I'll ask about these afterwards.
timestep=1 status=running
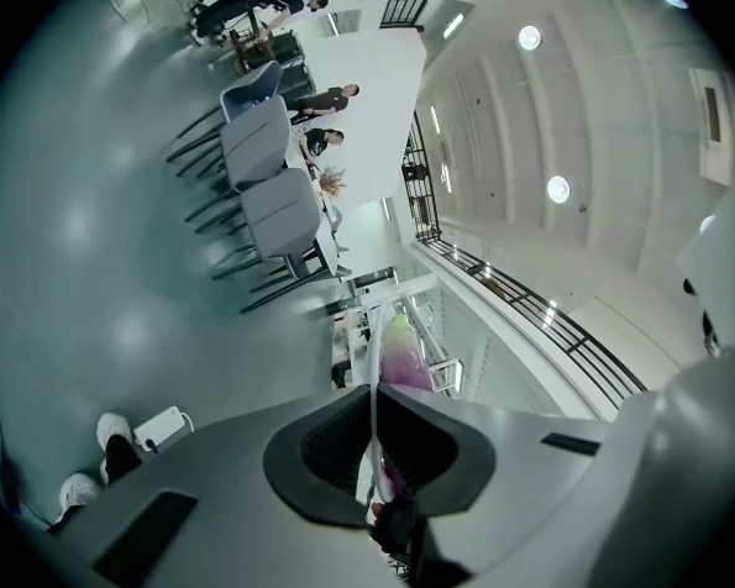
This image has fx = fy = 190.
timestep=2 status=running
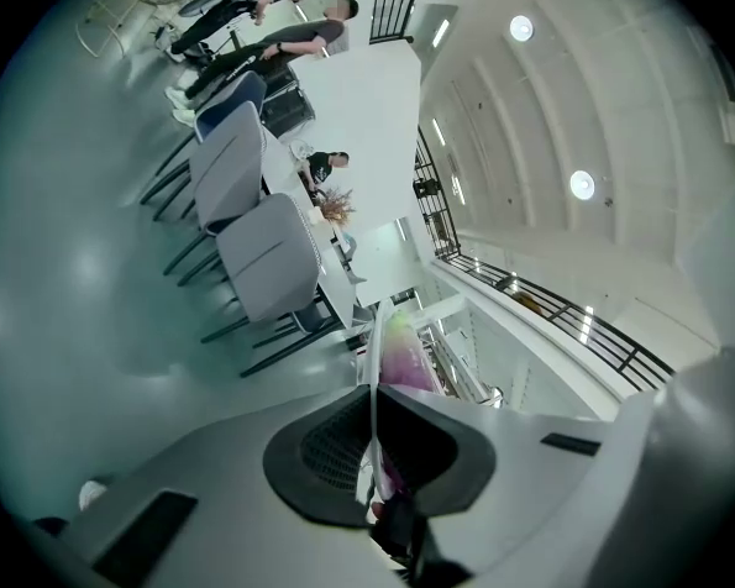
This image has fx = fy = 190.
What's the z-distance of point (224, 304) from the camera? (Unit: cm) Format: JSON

{"result_cm": 107}

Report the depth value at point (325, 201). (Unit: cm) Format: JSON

{"result_cm": 97}

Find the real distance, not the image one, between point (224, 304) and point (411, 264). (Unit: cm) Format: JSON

{"result_cm": 642}

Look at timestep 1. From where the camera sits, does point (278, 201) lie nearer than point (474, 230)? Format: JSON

{"result": true}

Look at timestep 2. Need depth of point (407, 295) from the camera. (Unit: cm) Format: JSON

{"result_cm": 752}

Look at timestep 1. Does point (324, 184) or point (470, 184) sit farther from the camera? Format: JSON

{"result": "point (470, 184)"}

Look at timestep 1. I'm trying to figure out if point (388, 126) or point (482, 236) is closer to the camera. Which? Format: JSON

{"result": "point (388, 126)"}

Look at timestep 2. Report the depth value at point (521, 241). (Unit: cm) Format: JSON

{"result_cm": 497}

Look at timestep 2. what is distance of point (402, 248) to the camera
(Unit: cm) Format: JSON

{"result_cm": 658}

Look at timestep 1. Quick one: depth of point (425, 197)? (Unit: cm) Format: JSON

{"result_cm": 556}

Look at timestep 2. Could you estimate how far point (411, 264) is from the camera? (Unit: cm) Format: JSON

{"result_cm": 682}

